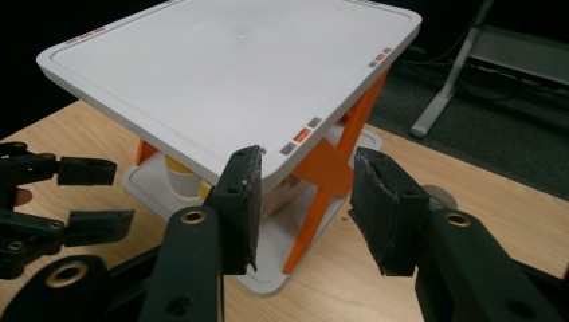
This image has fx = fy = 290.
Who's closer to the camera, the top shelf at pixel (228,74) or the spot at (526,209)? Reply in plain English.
The top shelf at pixel (228,74) is closer.
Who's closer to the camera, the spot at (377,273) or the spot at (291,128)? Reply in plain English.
The spot at (291,128) is closer.
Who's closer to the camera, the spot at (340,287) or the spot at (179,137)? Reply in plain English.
The spot at (179,137) is closer.
